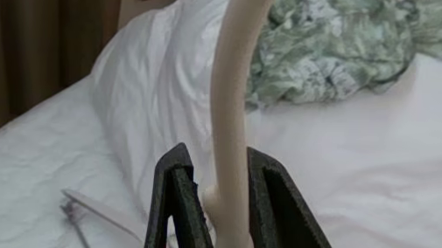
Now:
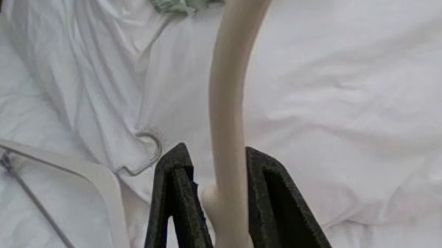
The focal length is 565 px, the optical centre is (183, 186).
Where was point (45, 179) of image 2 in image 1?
[100, 232]
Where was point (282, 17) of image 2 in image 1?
[344, 123]
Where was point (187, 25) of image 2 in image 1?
[256, 116]
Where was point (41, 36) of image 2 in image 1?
[123, 103]
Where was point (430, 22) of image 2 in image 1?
out of view
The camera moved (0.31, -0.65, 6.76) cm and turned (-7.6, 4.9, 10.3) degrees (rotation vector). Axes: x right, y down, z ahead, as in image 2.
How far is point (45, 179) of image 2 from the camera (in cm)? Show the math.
Match in image 1: (100, 232)
Lens distortion: small
Corrected for the turn = (100, 232) rotated by (7.6, -4.9, -10.3) degrees = (53, 176)
Disparity in x = 53 - 45 = 8 px, too small to triangulate
Depth ≈ 104.3 cm
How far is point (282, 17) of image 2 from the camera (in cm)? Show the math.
Match in image 1: (344, 123)
Lens distortion: small
Corrected for the turn = (344, 123) rotated by (7.6, -4.9, -10.3) degrees = (276, 24)
Disparity in y = 24 - 17 = 7 px, too small to triangulate
Depth ≈ 88.7 cm
